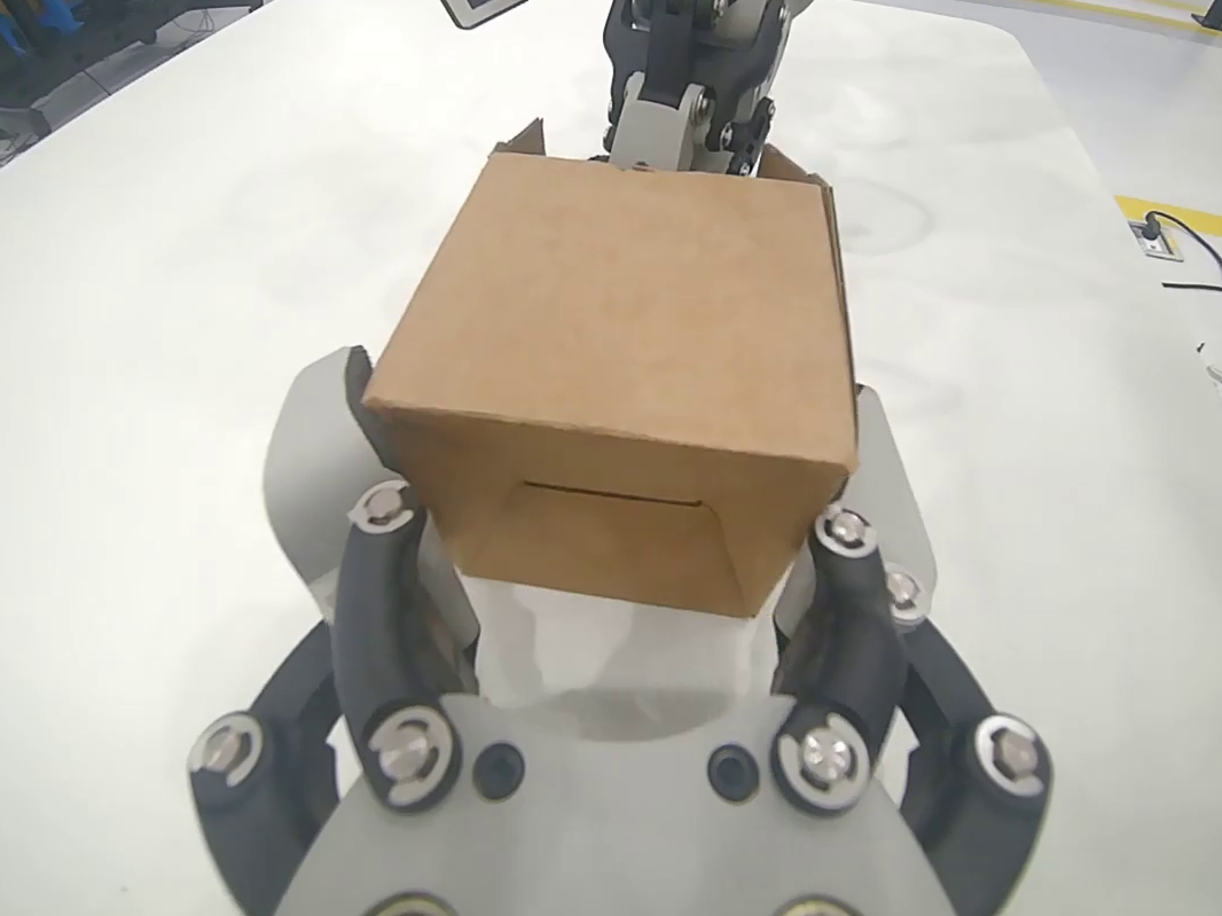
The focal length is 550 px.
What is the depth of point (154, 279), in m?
0.22
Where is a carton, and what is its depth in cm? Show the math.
Location: (623, 344)
Edge pixels: (375, 374), (854, 397)
Size in the image = √((854 − 375)² + (397 − 374)²) = 480 px
Physical size ≈ 8.3 cm
Depth = focal length × physical size ÷ size in the image = 550 × 8.3 ÷ 480 = 9.5 cm
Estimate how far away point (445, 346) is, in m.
0.10
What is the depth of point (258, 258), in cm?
23.1
